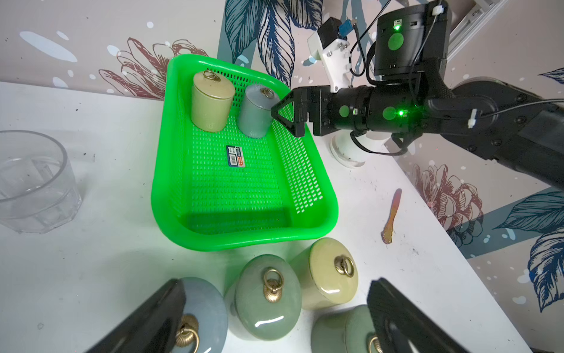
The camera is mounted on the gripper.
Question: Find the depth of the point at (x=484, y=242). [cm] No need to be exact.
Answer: Approximately 59 centimeters

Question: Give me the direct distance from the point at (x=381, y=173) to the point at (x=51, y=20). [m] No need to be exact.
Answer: Approximately 0.79 meters

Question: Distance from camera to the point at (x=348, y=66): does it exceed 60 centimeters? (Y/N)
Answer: N

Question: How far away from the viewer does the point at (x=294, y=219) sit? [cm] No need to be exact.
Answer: Approximately 39 centimeters

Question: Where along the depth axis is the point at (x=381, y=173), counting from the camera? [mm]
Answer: Approximately 629 millimeters

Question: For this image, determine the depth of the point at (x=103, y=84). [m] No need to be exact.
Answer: Approximately 0.40 meters

